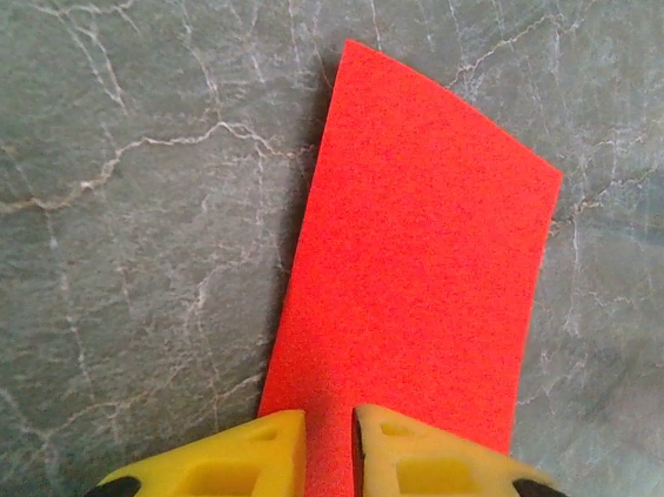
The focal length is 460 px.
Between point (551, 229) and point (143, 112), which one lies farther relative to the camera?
point (551, 229)

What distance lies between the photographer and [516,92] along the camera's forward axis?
0.134 metres

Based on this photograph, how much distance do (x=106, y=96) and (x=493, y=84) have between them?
0.100 m

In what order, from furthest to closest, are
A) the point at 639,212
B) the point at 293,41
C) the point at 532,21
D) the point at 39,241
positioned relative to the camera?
the point at 639,212 > the point at 532,21 > the point at 293,41 > the point at 39,241

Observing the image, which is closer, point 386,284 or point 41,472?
point 41,472

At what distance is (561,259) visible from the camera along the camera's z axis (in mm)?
161

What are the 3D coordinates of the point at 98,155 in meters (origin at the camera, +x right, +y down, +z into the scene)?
(-0.034, -0.014, 0.067)

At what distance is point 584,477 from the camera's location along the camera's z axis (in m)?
0.193

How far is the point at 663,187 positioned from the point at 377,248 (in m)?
0.191

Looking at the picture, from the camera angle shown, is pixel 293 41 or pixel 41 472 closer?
pixel 41 472

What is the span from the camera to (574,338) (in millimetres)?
174

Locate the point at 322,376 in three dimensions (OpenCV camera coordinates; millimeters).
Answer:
(-2, 27, 96)

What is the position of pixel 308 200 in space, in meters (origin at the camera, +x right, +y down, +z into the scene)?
(-0.005, -0.009, 0.090)

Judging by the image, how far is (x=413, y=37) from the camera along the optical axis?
0.106 m

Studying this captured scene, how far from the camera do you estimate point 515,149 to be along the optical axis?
0.135 m

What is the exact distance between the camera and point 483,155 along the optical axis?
0.412ft

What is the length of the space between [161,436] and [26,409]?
21mm

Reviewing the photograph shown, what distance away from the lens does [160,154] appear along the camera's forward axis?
0.072 meters

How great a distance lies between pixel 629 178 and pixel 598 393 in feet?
0.298

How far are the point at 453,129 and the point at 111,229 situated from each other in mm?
84

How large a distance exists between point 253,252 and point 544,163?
0.106 m

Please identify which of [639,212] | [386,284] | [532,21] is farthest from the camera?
[639,212]

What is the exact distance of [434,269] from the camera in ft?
0.382
